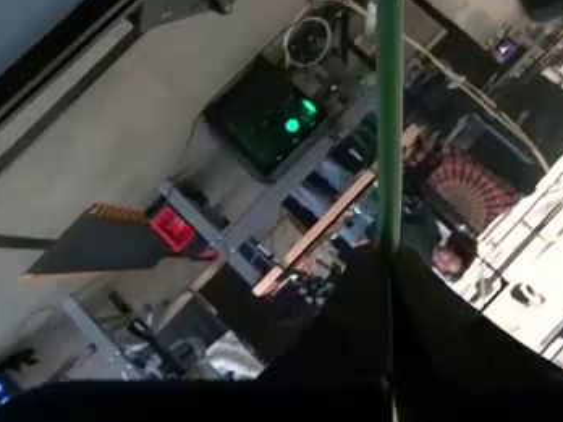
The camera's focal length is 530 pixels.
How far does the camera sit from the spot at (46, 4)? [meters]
0.369 meters
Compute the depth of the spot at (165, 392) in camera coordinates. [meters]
0.037 meters
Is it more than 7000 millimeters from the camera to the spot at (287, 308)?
No
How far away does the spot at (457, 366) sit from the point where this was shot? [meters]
0.061 meters
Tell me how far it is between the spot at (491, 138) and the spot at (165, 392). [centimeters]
285.8 centimeters
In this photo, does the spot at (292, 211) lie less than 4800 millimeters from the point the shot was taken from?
Yes
